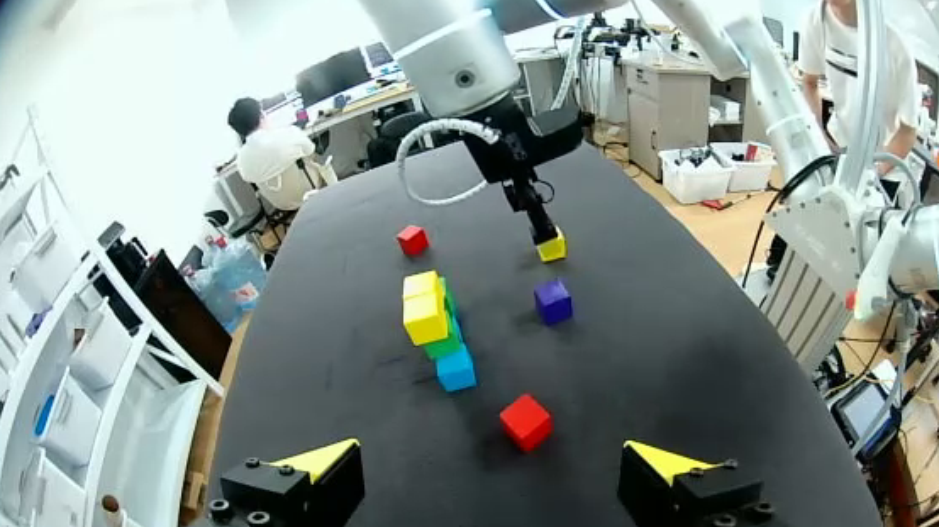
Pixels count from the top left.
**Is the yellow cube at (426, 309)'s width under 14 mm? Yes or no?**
No.

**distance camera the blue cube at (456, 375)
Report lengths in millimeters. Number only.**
325

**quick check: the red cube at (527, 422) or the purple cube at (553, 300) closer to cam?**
red cube

